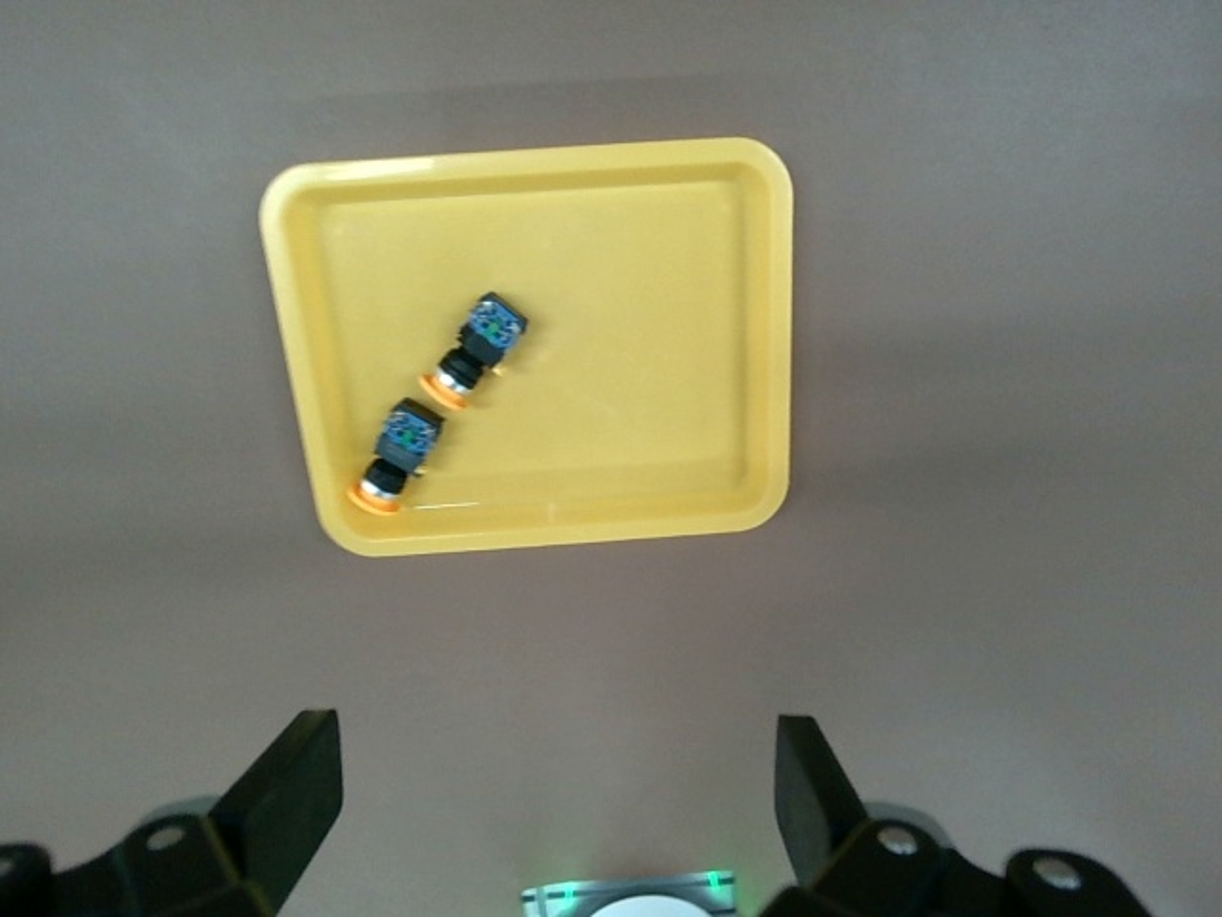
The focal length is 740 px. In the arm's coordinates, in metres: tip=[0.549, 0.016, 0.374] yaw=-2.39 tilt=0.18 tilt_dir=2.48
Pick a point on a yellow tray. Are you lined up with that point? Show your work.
Yellow tray: pixel (631, 325)
Where the gripper would land: (580, 390)
Offset right in the image ≈ 0.036 m
Offset up in the image ≈ 0.046 m
Image right, in the arm's axes = (cos(yaw), sin(yaw)) = (cos(-2.39), sin(-2.39)) = (-0.731, -0.683)
Image up, in the arm's axes = (-sin(yaw), cos(yaw)) = (0.683, -0.731)
Move = offset right × image right + offset up × image up = 0.036 × (-0.731, -0.683) + 0.046 × (0.683, -0.731) = (0.005, -0.058) m
Target = tip + move = (0.549, 0.016) + (0.005, -0.058) = (0.554, -0.042) m
Length of the move = √(0.005² + (-0.058)²) = 0.058 m
Lined up (within 0.02 m)? 0.058 ≥ 0.02, so no
